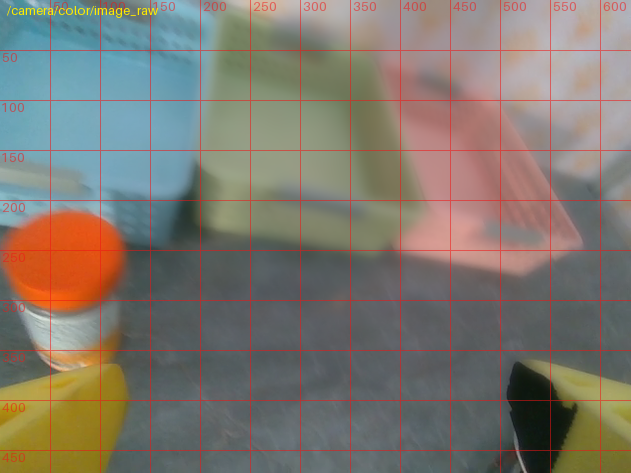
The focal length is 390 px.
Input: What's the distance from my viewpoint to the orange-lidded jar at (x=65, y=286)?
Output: 18.1cm.
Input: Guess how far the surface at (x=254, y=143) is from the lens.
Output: 45.7cm.
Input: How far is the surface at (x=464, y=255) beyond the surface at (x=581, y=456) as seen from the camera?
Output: 37.7cm.
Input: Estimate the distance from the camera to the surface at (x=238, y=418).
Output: 27.5cm.
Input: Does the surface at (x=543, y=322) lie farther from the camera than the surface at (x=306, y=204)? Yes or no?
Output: Yes.
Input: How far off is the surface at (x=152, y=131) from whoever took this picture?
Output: 40.8cm.
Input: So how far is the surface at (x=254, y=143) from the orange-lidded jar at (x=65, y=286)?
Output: 31.0cm.
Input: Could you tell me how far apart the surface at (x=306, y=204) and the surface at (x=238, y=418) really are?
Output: 17.0cm.
